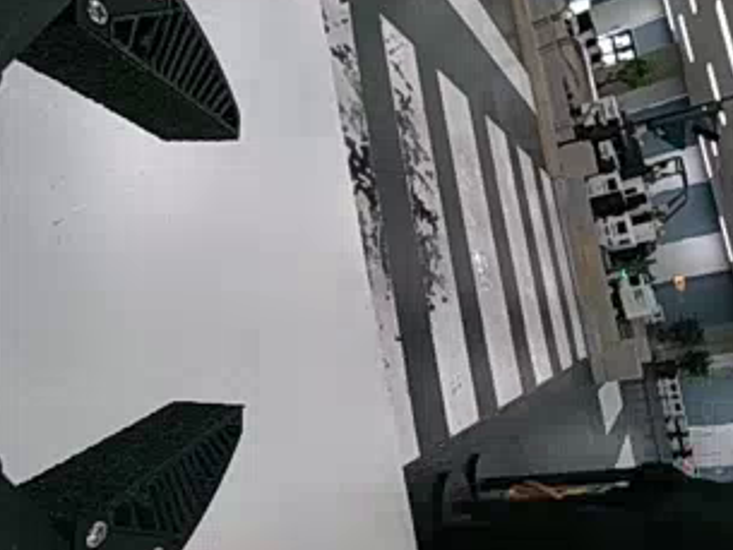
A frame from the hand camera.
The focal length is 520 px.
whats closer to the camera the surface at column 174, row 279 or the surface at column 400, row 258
It's the surface at column 174, row 279.
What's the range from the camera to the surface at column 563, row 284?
Depth: 18.4 feet.
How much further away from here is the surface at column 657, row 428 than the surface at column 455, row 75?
Just about 25.6 feet.
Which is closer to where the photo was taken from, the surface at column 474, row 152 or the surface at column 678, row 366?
Going with the surface at column 474, row 152.
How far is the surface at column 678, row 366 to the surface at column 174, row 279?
Straight line: 50.2 feet.
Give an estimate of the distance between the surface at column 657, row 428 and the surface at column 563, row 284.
I'd say 27.5 feet.
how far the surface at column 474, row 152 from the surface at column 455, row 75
1.9 feet or so.
